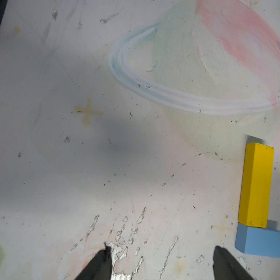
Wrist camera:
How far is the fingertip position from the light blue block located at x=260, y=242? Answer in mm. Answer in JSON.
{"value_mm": 154}
